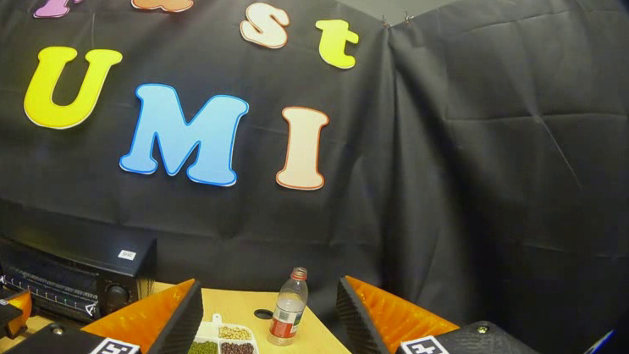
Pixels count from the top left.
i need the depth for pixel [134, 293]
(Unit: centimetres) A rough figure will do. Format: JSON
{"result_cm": 33}
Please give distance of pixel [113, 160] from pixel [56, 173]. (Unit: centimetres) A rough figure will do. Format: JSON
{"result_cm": 20}
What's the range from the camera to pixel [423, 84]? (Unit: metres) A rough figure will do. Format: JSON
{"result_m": 1.02}
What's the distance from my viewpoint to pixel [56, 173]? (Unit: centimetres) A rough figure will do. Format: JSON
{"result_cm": 52}
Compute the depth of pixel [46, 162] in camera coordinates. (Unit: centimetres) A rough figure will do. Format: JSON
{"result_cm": 50}
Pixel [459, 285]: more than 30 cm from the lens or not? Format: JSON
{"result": true}
